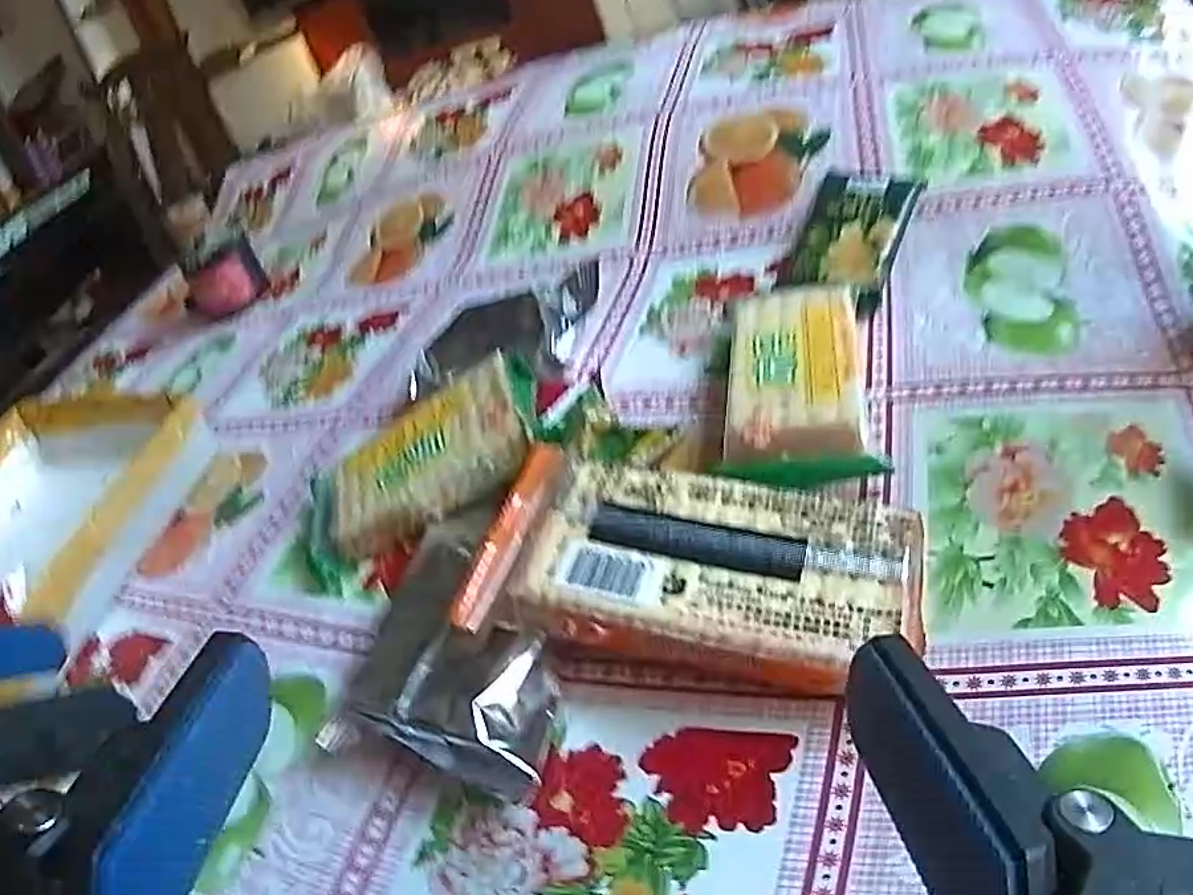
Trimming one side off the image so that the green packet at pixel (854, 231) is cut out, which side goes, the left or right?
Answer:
right
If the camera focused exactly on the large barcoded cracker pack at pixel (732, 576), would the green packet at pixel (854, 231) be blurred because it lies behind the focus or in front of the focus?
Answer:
behind the focus
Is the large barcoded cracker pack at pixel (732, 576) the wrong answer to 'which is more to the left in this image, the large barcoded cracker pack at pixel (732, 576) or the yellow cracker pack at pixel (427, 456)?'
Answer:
yes
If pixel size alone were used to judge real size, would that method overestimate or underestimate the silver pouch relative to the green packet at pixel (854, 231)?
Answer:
overestimate
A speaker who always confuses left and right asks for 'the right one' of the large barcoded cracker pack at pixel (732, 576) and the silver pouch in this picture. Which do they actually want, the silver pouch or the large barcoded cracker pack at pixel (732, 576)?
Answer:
the silver pouch
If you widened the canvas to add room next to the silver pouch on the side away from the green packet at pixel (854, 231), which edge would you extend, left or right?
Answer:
left
